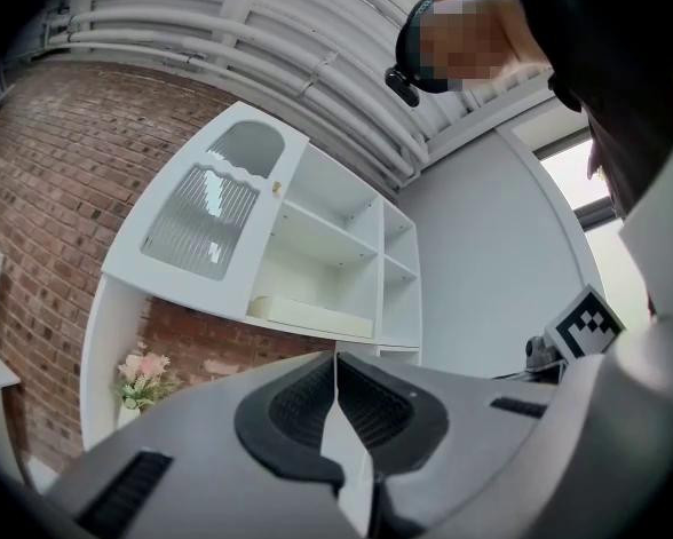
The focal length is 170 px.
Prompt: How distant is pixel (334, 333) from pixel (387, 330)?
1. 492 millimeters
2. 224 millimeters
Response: 1

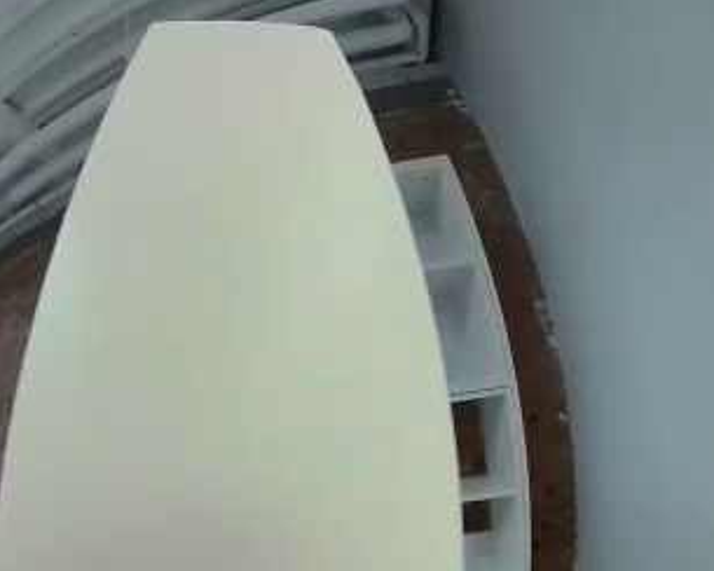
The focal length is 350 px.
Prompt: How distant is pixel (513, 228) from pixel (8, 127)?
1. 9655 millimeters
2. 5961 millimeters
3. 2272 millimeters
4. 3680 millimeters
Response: 3

